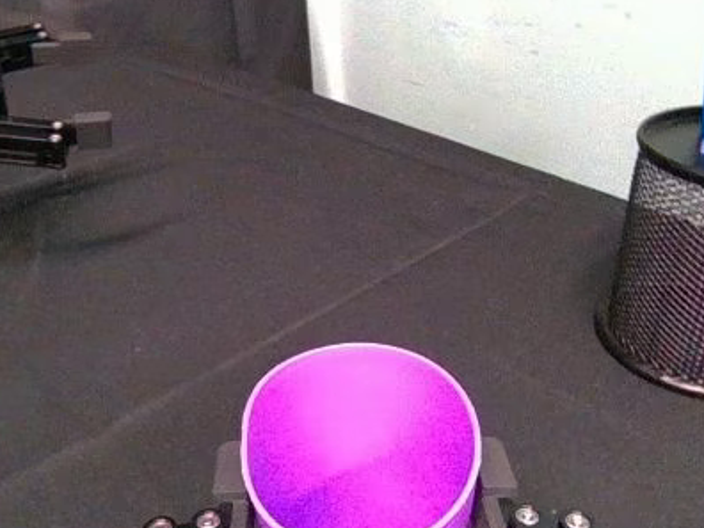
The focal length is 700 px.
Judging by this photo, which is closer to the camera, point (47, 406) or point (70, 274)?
point (47, 406)

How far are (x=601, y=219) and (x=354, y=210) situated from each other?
0.151 m

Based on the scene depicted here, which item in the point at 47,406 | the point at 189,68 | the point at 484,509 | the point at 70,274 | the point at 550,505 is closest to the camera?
the point at 484,509

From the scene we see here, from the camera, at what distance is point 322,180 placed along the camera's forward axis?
49.5cm

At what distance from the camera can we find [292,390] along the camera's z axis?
0.167m

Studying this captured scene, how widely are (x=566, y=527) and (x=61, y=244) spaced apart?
1.203ft

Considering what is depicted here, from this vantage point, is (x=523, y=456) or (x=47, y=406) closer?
(x=523, y=456)

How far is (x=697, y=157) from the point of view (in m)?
0.277

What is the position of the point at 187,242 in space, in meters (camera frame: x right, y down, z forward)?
(-0.101, -0.013, 0.425)

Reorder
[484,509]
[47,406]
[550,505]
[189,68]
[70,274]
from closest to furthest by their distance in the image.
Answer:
[484,509] → [550,505] → [47,406] → [70,274] → [189,68]

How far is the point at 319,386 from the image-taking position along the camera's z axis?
170mm

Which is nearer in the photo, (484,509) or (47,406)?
(484,509)

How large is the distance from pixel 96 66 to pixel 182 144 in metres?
0.282

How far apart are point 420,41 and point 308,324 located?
0.654 meters

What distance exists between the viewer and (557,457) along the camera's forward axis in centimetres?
27.4

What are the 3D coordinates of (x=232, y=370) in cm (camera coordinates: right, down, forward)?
(-5.6, 4.9, 32.2)

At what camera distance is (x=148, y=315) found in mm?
359

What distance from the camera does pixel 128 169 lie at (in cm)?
52.1

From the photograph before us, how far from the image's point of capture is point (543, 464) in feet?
0.889

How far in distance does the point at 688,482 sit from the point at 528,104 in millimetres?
615

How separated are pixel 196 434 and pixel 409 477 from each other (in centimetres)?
13.5

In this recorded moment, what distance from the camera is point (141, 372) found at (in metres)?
0.322

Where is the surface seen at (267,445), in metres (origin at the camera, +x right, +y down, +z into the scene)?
(-0.020, 0.043, 0.165)
